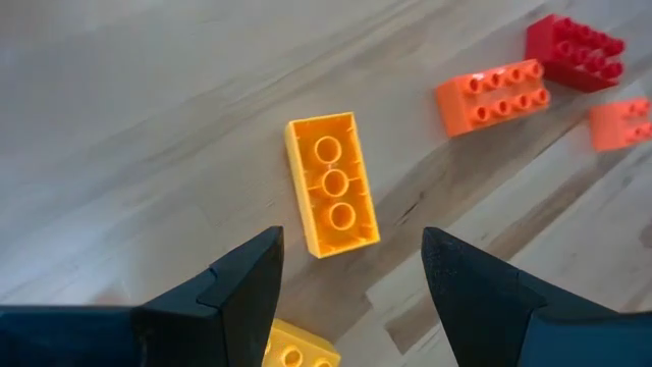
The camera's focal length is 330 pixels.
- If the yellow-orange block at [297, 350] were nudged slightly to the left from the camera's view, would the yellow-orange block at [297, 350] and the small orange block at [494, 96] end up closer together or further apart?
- Further apart
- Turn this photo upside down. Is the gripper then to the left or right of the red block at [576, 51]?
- Right
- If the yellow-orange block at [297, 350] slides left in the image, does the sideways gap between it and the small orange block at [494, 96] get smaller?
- No
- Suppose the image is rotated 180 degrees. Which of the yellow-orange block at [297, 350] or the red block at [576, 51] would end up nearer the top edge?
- The yellow-orange block
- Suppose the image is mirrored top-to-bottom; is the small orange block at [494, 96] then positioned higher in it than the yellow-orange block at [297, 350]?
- No
